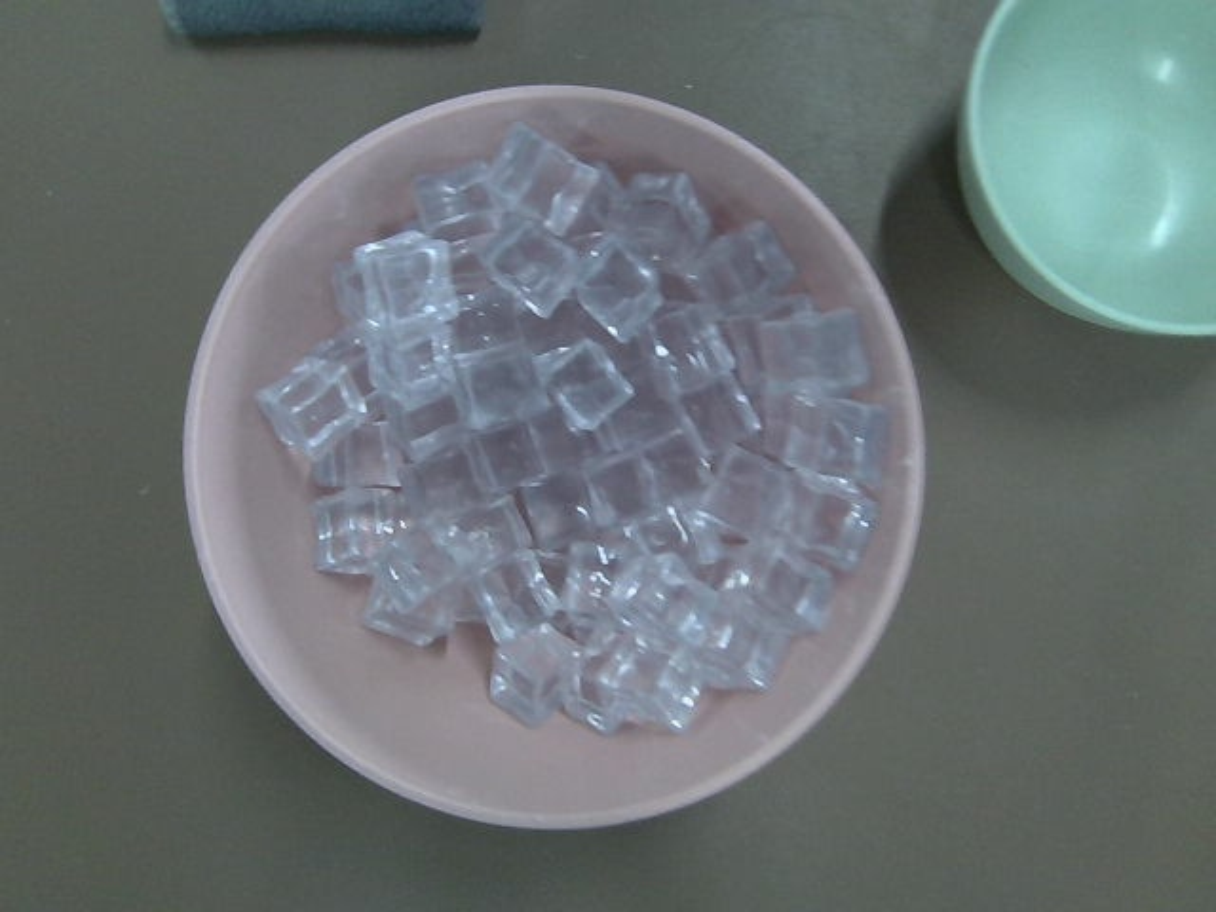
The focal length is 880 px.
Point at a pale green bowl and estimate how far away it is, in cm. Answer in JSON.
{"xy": [1087, 133], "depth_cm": 32.4}
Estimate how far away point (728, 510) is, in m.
0.28
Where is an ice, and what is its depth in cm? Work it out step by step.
Location: (584, 380)
Edge pixels: (567, 350), (607, 417)
Size in the image = sqrt((607 - 567)^2 + (417 - 350)^2) = 78 px
True size ≈ 2.4 cm
Distance from the camera = focal length * true size / size in the image = 880 * 2.4 / 78 = 27.1 cm
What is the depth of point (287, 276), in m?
0.25
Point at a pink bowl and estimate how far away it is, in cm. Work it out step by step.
Location: (407, 713)
Edge pixels: (553, 88), (553, 827)
Size in the image = 827 - 88 = 739 px
True size ≈ 20.6 cm
Distance from the camera = focal length * true size / size in the image = 880 * 20.6 / 739 = 24.5 cm
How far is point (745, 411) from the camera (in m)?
0.27
